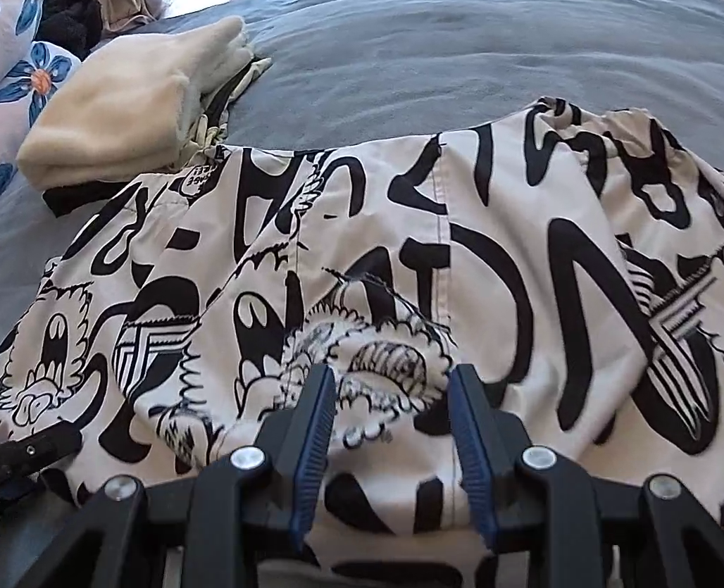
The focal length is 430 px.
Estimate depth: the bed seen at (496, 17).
Depth: 48.6cm.

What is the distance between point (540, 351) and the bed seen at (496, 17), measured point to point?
Somewhere around 52.1cm.

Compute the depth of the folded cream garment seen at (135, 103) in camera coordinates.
The depth is 40.5cm.

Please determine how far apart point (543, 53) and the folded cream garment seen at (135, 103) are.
Somewhere around 47.1cm.

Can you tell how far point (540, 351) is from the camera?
Looks like 17.6cm.

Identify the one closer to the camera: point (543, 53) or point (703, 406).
The closer one is point (703, 406).

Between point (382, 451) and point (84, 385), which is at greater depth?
Point (84, 385) is deeper.

